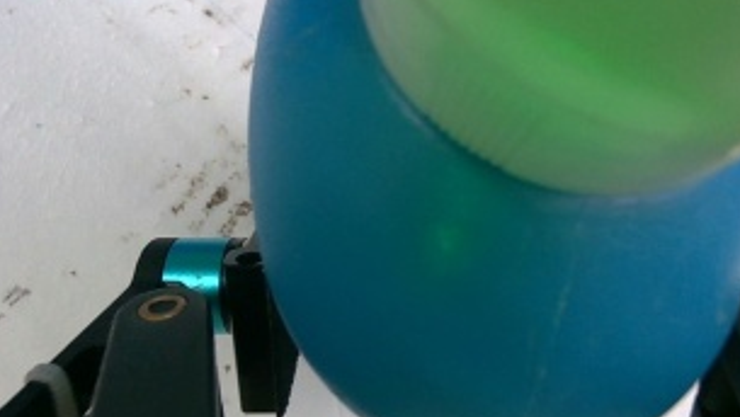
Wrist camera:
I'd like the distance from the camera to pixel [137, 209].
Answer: Approx. 20.8 cm
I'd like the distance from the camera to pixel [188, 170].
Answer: Approx. 21.3 cm
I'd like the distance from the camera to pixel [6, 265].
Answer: Approx. 20.0 cm
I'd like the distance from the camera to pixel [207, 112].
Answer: Approx. 22.0 cm
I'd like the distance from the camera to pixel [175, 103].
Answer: Approx. 22.0 cm
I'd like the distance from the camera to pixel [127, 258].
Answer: Approx. 20.3 cm
